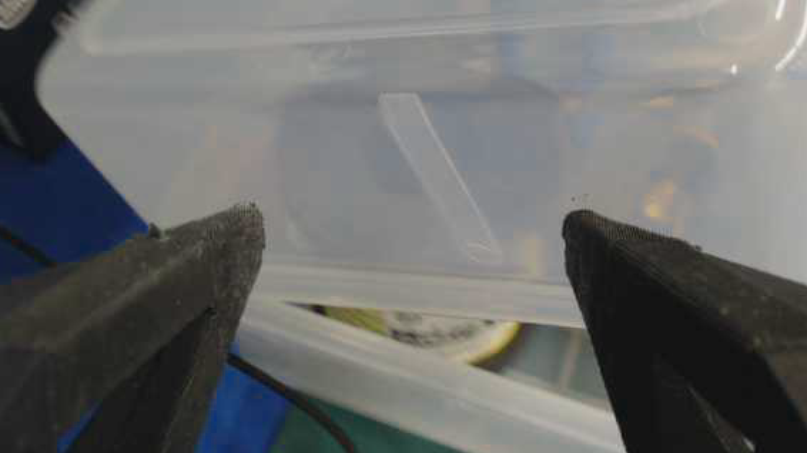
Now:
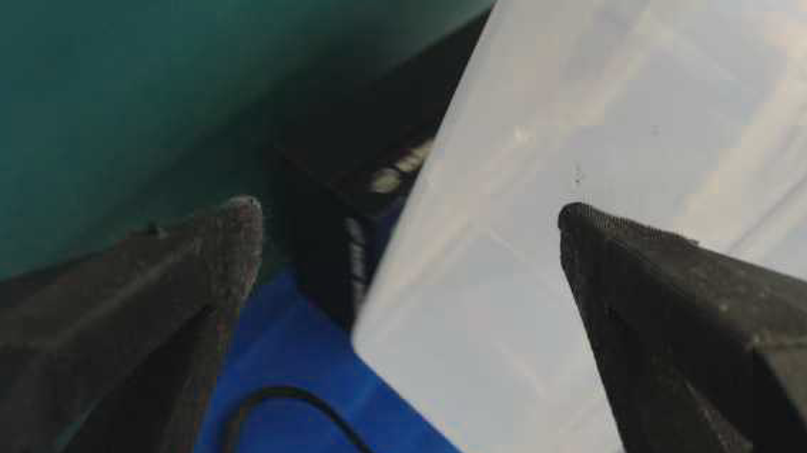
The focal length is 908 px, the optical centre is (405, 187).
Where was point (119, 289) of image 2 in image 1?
on the gripper
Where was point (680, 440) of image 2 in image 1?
on the gripper
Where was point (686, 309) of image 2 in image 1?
on the gripper
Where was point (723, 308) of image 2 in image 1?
on the gripper
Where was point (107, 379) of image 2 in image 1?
on the gripper
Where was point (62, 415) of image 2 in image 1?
on the gripper
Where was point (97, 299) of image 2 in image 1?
on the gripper
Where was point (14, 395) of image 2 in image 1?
on the gripper
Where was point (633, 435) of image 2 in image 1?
on the gripper
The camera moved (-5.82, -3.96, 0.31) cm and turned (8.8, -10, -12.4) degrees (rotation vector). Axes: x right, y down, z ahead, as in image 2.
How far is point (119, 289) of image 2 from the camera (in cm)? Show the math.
In image 1: it moves with the camera, so can't triangulate
Estimated depth: about 11.1 cm
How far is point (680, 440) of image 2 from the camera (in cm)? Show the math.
In image 1: it moves with the camera, so can't triangulate
Estimated depth: about 12.6 cm
